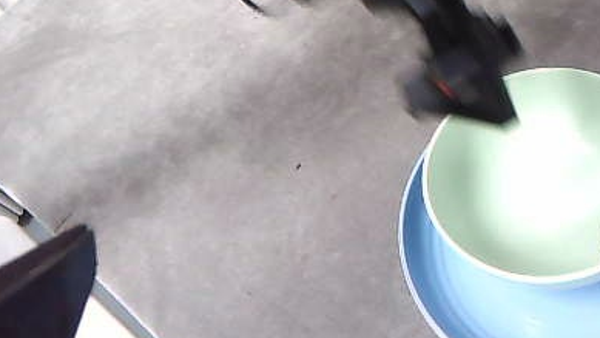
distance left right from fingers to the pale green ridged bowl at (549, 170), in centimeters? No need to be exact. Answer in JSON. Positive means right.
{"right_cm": 13}
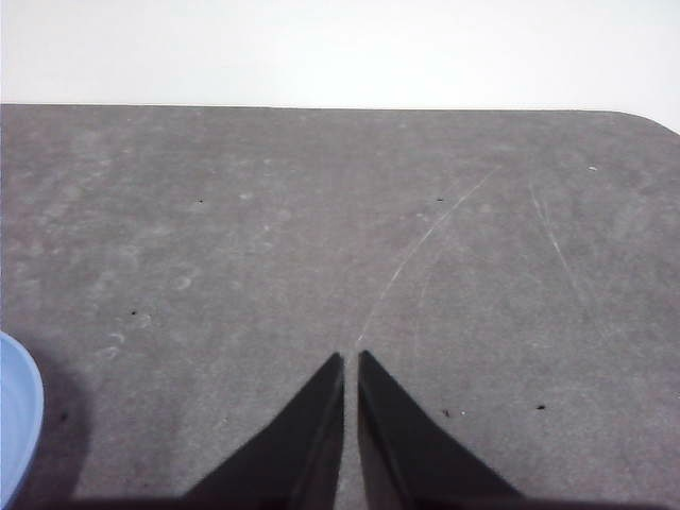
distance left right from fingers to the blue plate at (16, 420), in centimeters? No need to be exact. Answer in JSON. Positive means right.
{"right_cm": -16}
